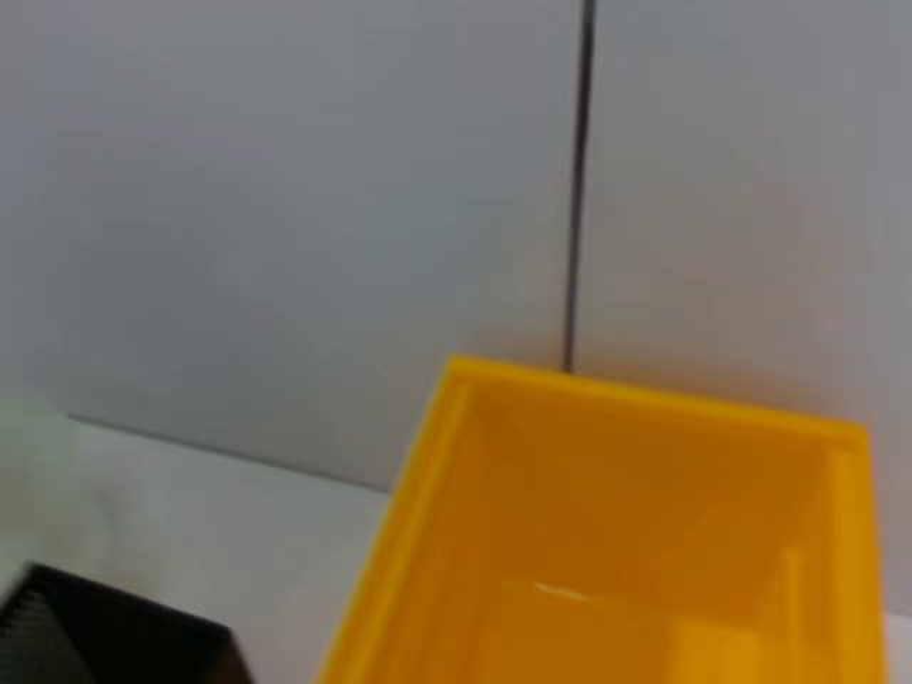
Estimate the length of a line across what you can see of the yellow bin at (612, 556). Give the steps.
Real size ≈ 15.0 cm
Edge pixels: (384, 520), (874, 520)
Apparent size = 874 - 384 = 490 px
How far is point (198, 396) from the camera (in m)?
0.409
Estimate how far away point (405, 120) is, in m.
0.272
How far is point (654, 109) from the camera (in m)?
0.246
